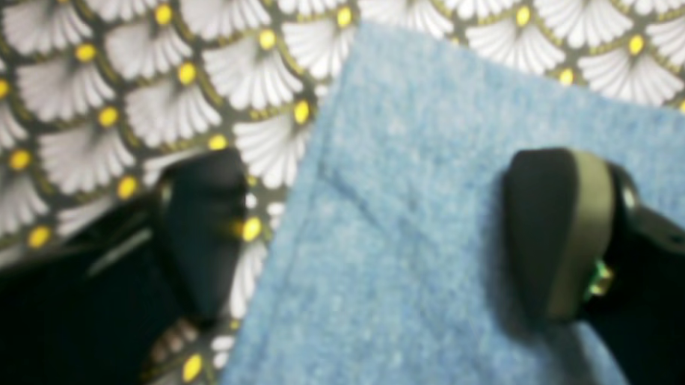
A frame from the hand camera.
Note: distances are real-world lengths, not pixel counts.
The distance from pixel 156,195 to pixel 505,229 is 9.1 centimeters.
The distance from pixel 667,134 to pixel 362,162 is 10.0 centimeters.
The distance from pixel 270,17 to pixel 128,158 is 6.6 centimeters.
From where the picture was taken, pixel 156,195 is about 7.7 centimeters away.
